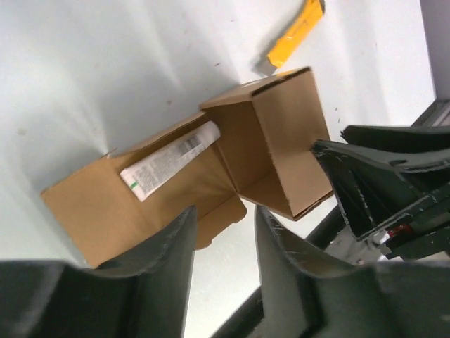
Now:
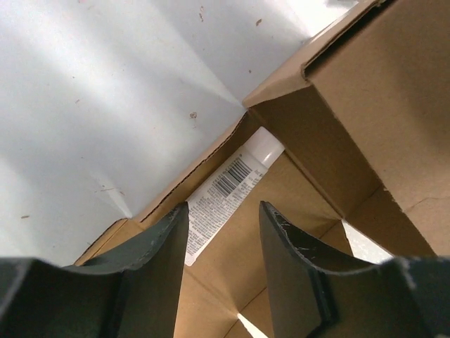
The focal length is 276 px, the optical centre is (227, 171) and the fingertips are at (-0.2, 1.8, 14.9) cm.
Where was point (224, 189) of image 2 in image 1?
[181, 150]
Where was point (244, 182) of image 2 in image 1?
[194, 149]
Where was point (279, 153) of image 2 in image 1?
[217, 138]
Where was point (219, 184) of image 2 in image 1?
[179, 147]
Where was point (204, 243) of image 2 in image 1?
[157, 185]
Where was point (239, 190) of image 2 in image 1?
[190, 153]
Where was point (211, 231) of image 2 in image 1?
[165, 178]
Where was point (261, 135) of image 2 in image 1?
[208, 126]
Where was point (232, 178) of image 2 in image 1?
[188, 145]
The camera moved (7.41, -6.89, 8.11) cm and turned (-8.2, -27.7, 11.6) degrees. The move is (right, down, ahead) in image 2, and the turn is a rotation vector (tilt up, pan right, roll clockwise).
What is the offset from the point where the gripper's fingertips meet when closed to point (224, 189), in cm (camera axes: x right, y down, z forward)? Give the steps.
In image 1: (181, 150)
Lens distortion: small
With the camera's turn undone = (181, 150) rotated by (8.2, 27.7, -11.6) degrees = (310, 104)
Parallax in x = 310 - 224 = 86 px
Pixels from centre = 310 - 227 = 83 px
Depth = (focal length * move right - pixels from centre * move ahead) / parallax = (276 * 7.41 - 83 * 8.11) / 86 = (2045.16 - 673.13) / 86 = 1372.03 / 86 = 16.0 cm
Right of the camera = (x - centre x) * depth / focal length = (224 - 227) * 16.0 / 276 = -0.2 cm
Down from the camera = (y - centre y) * depth / focal length = (189 - 171) * 16.0 / 276 = 1.0 cm
Offset = (right, down, depth) - fingertips = (-0.2, 1.0, 16.0) - (-0.2, 1.8, 14.9) = (0.0, -0.8, 1.1) cm
Is that point where the fingertips would close? maybe
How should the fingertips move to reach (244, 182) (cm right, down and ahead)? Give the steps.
In image 1: (194, 149)
Lens distortion: small
With the camera's turn undone = (194, 149) rotated by (8.2, 27.7, -11.6) degrees = (324, 99)
Parallax in y = 99 - 182 = -83 px
Pixels from centre = 99 - 171 = -72 px
Depth = (focal length * move down - pixels from centre * move ahead) / parallax = (276 * (-6.89) - (-72) * 8.11) / (-83) = (-1901.64 - (-583.92)) / (-83) = -1317.72 / (-83) = 15.9 cm
Right of the camera = (x - centre x) * depth / focal length = (244 - 227) * 15.9 / 276 = 1.0 cm
Down from the camera = (y - centre y) * depth / focal length = (182 - 171) * 15.9 / 276 = 0.6 cm
Offset = (right, down, depth) - fingertips = (1.0, 0.6, 15.9) - (-0.2, 1.8, 14.9) = (1.2, -1.2, 1.0) cm
Is that point where the fingertips would close? maybe
